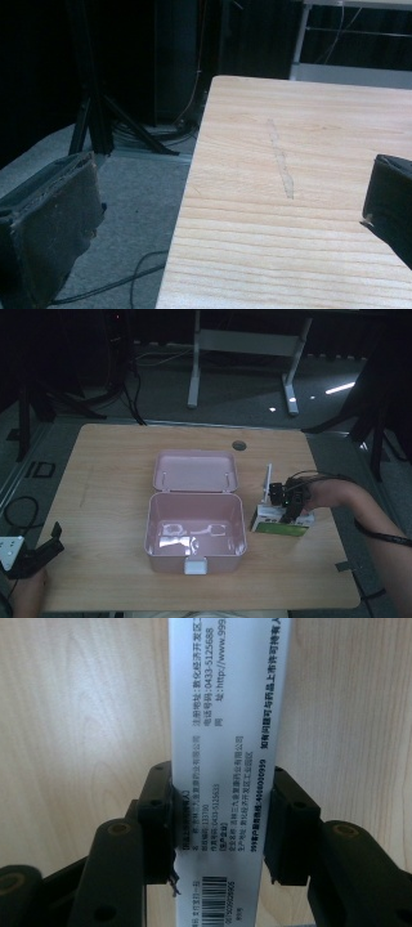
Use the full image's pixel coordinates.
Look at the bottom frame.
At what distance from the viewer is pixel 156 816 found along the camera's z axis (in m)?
0.074

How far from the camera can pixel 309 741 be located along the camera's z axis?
18.5 centimetres

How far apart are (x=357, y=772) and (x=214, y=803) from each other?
0.489ft

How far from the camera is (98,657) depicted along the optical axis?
0.158 meters

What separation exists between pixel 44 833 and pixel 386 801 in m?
0.252

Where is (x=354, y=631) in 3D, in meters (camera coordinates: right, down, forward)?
(0.083, -0.079, 0.161)

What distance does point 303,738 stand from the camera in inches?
7.26

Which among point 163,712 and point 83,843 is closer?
point 163,712

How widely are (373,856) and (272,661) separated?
0.167 feet

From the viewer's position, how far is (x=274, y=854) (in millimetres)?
85

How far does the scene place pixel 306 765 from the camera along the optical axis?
0.630ft

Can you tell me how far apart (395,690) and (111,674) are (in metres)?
0.171

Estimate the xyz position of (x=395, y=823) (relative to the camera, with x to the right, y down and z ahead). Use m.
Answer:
(0.139, 0.037, 0.215)

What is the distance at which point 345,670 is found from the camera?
169 millimetres

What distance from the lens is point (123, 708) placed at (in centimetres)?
17.0

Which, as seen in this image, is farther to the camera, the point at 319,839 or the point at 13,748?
the point at 13,748
